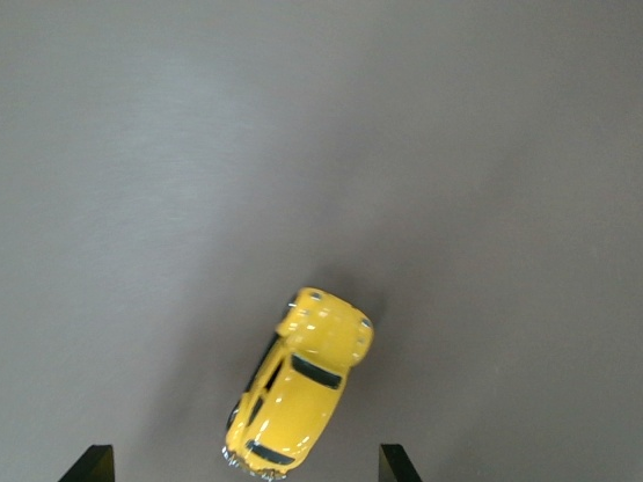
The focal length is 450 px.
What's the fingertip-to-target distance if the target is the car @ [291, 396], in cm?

6.4 centimeters

